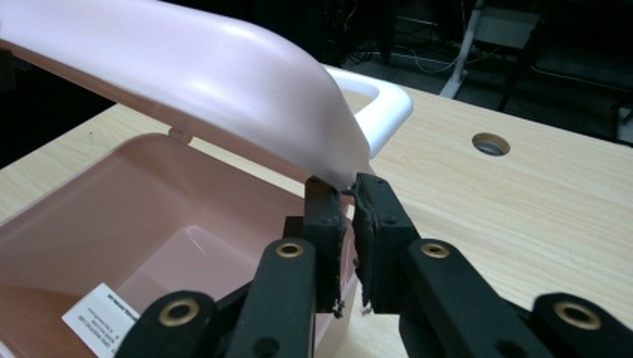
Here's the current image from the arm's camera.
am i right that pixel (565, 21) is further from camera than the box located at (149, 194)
yes
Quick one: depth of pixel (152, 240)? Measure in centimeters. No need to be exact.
33
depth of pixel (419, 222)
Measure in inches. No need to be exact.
14
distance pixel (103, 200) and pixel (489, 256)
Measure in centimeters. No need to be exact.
36
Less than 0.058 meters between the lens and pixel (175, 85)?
no
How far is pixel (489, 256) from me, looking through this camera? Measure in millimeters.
329
